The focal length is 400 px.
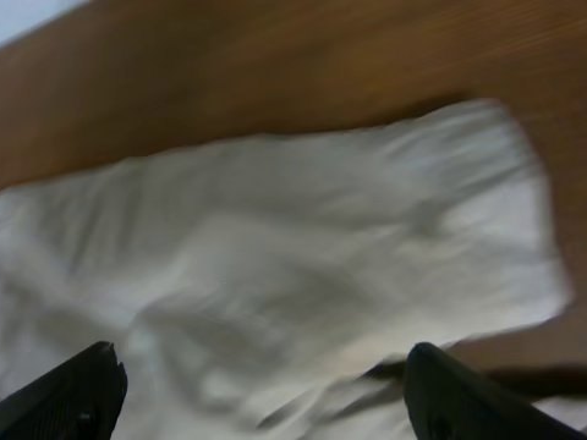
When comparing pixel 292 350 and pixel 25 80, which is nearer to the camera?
pixel 292 350

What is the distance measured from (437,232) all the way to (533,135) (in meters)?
0.068

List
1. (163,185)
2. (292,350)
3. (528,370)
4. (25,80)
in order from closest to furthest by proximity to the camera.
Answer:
(528,370) → (292,350) → (163,185) → (25,80)

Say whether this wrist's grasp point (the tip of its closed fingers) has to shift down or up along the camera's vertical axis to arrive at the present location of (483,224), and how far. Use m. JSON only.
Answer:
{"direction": "up", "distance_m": 0.032}

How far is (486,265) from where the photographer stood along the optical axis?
21.3cm

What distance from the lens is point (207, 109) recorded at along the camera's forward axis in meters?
0.276

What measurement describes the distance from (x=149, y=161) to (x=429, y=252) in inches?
7.99

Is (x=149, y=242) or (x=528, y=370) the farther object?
(x=149, y=242)

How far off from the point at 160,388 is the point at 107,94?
0.230 meters

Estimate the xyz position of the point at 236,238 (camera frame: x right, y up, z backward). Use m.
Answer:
(-0.038, -0.013, -0.262)

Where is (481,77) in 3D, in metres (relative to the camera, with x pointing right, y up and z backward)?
(0.100, 0.077, -0.221)

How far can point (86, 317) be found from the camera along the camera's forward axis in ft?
0.984

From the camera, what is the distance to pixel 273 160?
257mm

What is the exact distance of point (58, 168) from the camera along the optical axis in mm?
322

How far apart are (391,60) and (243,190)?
11.9 centimetres

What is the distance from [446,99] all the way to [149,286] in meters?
0.228

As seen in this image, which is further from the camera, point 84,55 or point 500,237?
point 84,55

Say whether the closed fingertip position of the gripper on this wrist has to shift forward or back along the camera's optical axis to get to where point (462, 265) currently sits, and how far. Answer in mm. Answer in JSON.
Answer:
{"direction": "forward", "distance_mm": 121}

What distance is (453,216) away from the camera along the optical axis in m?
0.220

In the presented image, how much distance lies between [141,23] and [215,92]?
0.096m

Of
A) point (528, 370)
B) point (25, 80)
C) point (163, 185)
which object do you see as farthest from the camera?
point (25, 80)

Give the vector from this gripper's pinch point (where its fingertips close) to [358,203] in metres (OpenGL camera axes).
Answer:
(0.046, 0.044, -0.142)

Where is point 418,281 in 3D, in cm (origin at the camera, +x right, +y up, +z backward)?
(6.8, -3.4, -22.3)

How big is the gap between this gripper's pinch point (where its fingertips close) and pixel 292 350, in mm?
156

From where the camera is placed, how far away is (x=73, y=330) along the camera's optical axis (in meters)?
0.303

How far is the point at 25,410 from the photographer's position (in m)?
0.058

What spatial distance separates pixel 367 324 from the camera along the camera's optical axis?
9.08 inches
